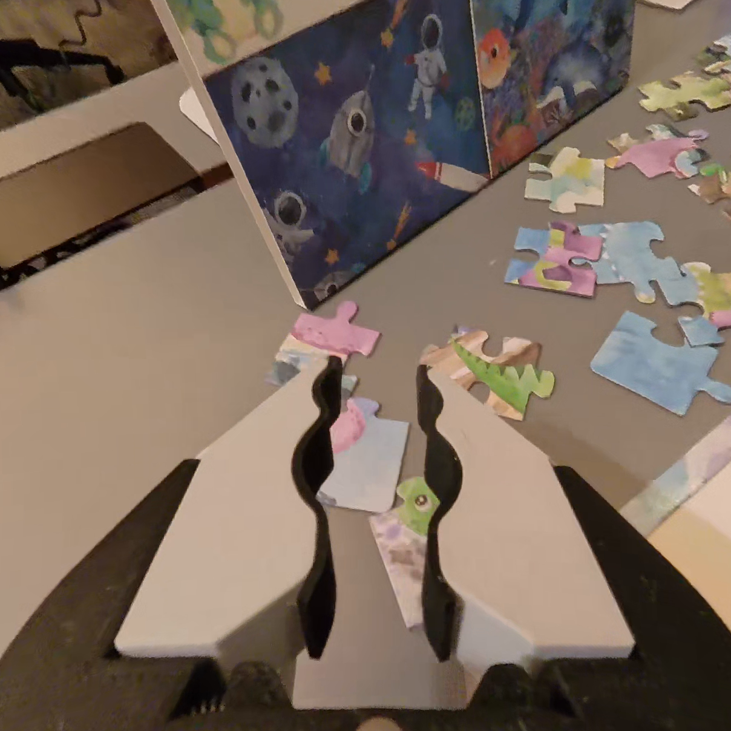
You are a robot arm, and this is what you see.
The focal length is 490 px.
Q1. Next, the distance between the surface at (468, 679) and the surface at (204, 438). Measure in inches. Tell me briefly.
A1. The distance from the surface at (468, 679) to the surface at (204, 438) is 6.0 inches.

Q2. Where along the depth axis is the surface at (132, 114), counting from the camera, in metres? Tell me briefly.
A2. The distance from the camera to the surface at (132, 114) is 0.411 metres.

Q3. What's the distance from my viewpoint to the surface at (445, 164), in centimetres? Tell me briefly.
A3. The distance between the lens and the surface at (445, 164) is 29.2 centimetres.

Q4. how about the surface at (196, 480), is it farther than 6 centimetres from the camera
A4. yes

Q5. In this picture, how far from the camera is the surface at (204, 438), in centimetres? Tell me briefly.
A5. The surface at (204, 438) is at a depth of 22.9 centimetres.

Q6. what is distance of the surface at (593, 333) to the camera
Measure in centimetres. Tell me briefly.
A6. Seen from the camera, the surface at (593, 333) lies at a depth of 24.4 centimetres.

